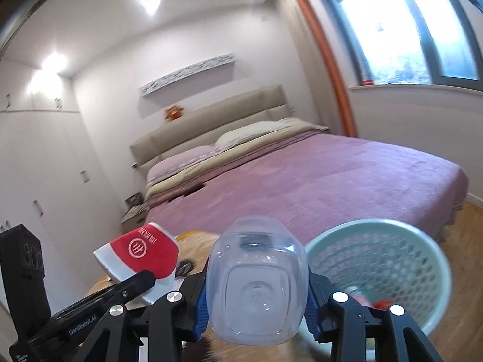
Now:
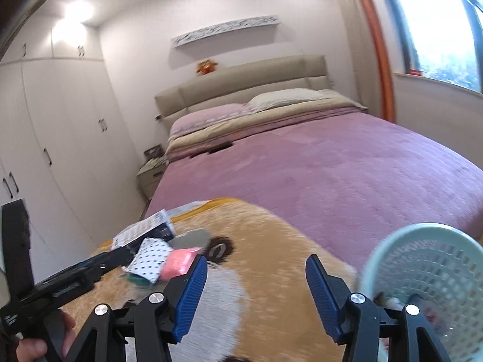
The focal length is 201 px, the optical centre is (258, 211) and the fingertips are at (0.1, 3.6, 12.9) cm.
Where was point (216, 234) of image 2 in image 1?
[183, 258]
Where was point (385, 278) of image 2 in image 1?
[331, 274]
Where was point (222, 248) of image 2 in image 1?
[188, 266]
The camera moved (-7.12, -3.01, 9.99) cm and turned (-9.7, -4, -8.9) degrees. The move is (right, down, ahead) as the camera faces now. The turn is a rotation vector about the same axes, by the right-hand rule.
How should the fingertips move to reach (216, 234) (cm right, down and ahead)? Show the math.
Match in image 1: (183, 258)
Lens distortion: too large to triangulate
Estimated depth ≈ 32.0 cm
Right of the camera ≈ -6.8 cm
Down from the camera ≈ 3.9 cm
Offset = (right, down, depth) - fingertips = (-6.8, 3.9, 32.0) - (0.1, 3.6, 12.9) = (-6.9, 0.3, 19.1) cm
Would the fingertips close on that exact spot? no
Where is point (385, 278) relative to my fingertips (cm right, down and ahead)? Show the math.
Match in image 1: (331, 274)
Lens distortion: too large to triangulate
Estimated depth ≈ 27.4 cm
Right of the camera ≈ 21.2 cm
Down from the camera ≈ 11.3 cm
Offset = (right, down, depth) - fingertips = (21.2, 11.3, 27.4) - (0.1, 3.6, 12.9) = (21.1, 7.7, 14.5) cm
Would the fingertips close on that exact spot? no
